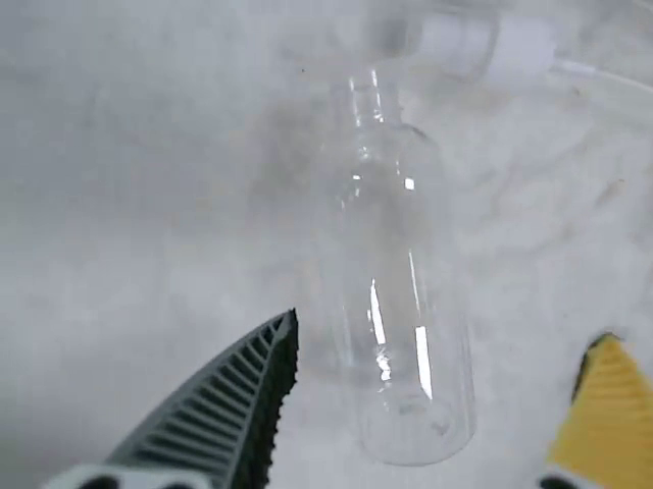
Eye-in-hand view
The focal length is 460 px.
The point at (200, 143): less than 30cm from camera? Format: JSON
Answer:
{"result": true}
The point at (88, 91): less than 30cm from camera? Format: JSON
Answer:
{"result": true}
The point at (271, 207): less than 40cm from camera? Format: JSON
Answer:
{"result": true}
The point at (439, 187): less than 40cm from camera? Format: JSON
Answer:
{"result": true}
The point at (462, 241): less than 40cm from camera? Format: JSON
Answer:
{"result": true}
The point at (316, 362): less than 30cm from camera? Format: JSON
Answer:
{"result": true}
